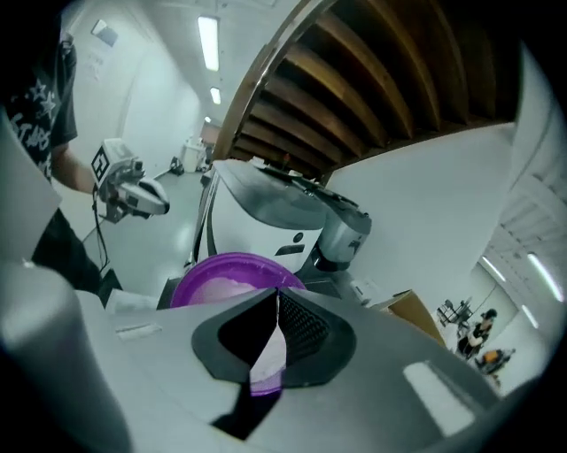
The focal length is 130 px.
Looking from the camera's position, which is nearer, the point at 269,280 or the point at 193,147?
the point at 269,280

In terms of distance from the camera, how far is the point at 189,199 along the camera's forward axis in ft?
7.079

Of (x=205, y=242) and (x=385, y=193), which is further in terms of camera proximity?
(x=385, y=193)

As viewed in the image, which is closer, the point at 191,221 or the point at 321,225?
the point at 321,225

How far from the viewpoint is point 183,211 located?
178.9cm

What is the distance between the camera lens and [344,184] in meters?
1.403

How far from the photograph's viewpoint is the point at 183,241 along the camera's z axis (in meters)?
1.328

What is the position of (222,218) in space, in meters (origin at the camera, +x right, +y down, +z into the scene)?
(-0.216, -0.020, 0.469)

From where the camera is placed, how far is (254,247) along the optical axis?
0.445 meters

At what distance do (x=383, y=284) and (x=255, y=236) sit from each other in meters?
1.171

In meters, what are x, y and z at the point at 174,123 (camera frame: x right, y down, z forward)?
(-2.251, -2.123, 1.975)

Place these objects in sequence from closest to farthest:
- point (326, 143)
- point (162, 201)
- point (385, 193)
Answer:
1. point (162, 201)
2. point (385, 193)
3. point (326, 143)

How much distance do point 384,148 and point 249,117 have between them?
4.250 ft

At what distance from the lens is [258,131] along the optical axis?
1183 mm

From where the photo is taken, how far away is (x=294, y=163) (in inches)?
66.13

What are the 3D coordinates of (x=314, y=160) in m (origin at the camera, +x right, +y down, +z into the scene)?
(0.407, -0.792, 1.566)

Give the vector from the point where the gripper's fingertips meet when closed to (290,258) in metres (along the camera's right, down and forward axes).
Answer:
(0.045, 0.103, 0.475)

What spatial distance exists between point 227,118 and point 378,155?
1520mm

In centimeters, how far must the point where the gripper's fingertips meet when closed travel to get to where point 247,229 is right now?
33.2

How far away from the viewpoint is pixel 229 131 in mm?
1122

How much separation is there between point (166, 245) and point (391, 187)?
2266mm

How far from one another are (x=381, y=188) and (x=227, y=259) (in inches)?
53.82

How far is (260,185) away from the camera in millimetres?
422

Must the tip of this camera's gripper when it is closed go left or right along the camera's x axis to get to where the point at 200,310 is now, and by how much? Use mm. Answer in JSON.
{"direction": "left", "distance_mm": 36}

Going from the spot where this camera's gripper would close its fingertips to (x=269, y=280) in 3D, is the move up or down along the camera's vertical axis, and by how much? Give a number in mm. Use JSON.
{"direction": "down", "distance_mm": 39}

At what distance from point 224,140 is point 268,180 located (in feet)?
3.559

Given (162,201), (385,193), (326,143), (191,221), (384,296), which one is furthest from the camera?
(191,221)
